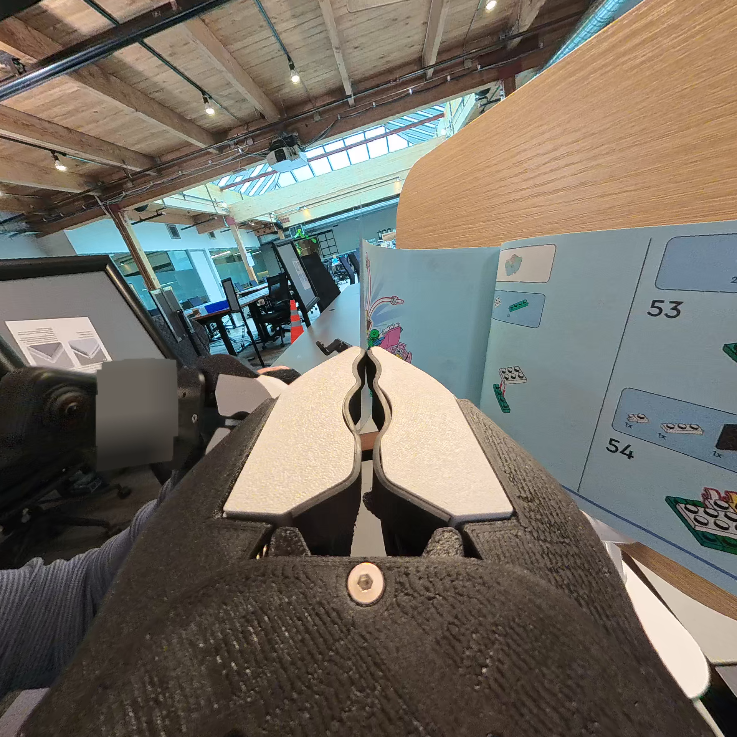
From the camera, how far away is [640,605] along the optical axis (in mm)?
243

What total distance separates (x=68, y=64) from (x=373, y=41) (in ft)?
11.275

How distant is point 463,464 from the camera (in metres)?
0.073

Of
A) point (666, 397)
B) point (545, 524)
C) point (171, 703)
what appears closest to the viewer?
point (171, 703)

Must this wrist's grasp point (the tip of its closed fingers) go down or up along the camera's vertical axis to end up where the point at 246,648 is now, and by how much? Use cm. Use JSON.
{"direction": "down", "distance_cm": 4.8}

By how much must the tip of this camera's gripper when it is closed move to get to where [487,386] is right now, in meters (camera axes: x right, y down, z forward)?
(0.076, 0.022, 0.055)

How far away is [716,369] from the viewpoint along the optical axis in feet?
0.342

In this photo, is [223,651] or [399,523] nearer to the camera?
[223,651]

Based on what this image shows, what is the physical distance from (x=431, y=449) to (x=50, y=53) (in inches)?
189.41

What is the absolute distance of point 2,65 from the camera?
9.030 feet

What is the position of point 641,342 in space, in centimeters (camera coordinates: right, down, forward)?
(10.7, -1.0, 12.1)

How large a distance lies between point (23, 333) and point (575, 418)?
0.598 metres

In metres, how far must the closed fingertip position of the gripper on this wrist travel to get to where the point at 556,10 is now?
7.032

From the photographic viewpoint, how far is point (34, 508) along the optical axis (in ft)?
5.186

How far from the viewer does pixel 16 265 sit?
41.1cm

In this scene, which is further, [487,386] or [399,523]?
[487,386]

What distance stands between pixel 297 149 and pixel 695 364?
610.5cm

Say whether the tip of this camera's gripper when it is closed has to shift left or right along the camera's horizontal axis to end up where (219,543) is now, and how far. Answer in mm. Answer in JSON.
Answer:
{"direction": "left", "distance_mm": 28}

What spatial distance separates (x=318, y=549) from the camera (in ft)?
1.082

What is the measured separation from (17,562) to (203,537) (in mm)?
2382

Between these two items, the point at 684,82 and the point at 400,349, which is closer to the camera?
the point at 684,82

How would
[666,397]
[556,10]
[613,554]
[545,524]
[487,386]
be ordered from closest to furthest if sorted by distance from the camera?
[545,524] → [666,397] → [487,386] → [613,554] → [556,10]

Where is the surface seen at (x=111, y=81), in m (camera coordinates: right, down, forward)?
(-2.790, -3.115, 3.362)

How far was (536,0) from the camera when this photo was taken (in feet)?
12.186

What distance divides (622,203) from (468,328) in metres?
0.102

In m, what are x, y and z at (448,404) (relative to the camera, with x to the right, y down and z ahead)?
(0.024, 0.011, 0.092)

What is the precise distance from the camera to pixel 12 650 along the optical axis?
0.260 metres
